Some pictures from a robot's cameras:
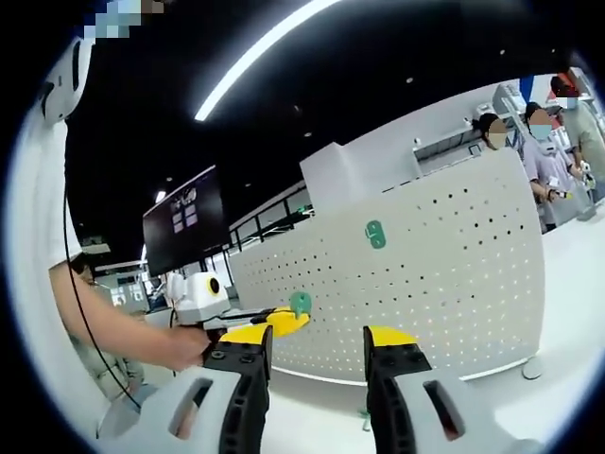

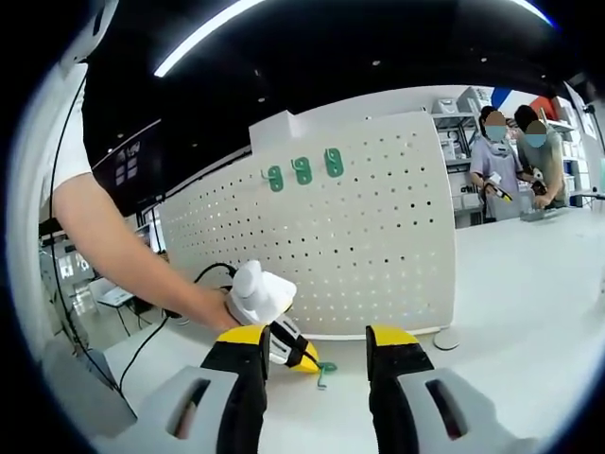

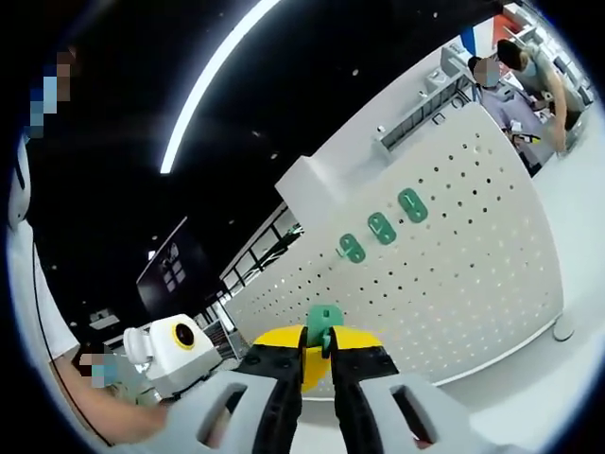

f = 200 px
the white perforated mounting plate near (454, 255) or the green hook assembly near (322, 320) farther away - The white perforated mounting plate.
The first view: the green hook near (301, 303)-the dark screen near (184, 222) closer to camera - The green hook.
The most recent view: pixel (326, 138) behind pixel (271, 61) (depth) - 148.3 cm.
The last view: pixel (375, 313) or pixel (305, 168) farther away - Pixel (305, 168).
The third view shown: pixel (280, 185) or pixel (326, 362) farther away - Pixel (280, 185).
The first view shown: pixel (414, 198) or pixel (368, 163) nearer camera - Pixel (414, 198).
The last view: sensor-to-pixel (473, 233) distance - 19.1 cm.
